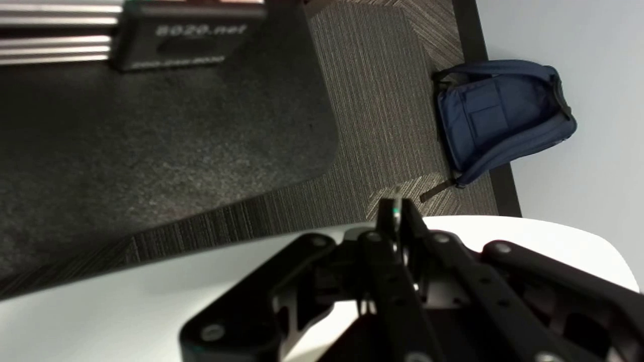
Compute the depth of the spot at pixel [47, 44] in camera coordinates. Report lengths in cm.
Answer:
Estimated at 9.4 cm.
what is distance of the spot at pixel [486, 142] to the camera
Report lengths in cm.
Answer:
The spot at pixel [486, 142] sits about 125.3 cm away.
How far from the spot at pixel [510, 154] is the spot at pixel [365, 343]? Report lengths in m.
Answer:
I'd say 1.309 m.
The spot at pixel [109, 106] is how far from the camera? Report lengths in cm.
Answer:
That's 11.3 cm.
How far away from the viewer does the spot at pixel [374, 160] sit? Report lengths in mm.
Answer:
Roughly 1119 mm from the viewpoint.
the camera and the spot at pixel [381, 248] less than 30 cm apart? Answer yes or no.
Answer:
Yes
